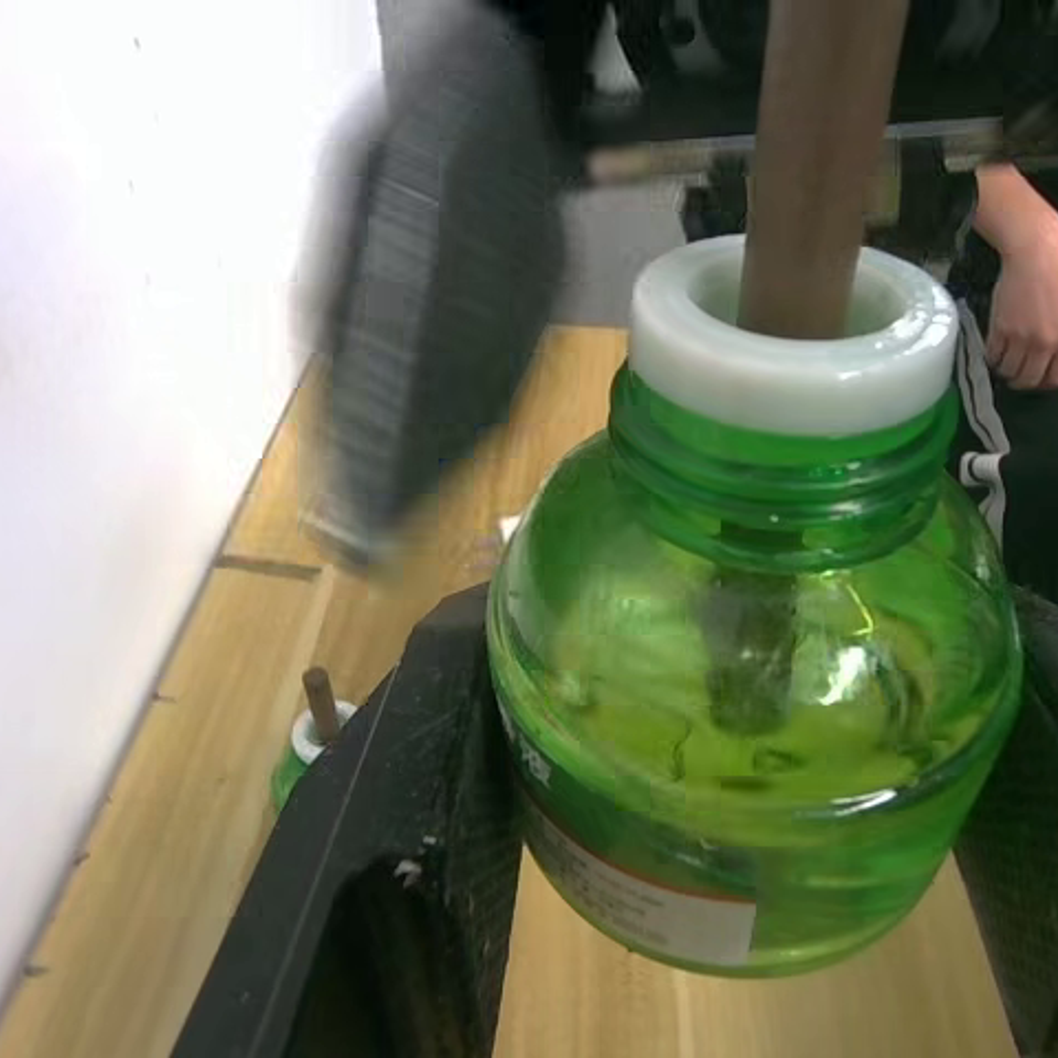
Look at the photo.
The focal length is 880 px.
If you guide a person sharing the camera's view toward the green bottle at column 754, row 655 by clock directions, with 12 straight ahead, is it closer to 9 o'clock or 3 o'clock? 3 o'clock
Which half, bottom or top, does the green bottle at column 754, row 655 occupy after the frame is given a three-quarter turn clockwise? Top
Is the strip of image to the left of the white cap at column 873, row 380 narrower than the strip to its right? No
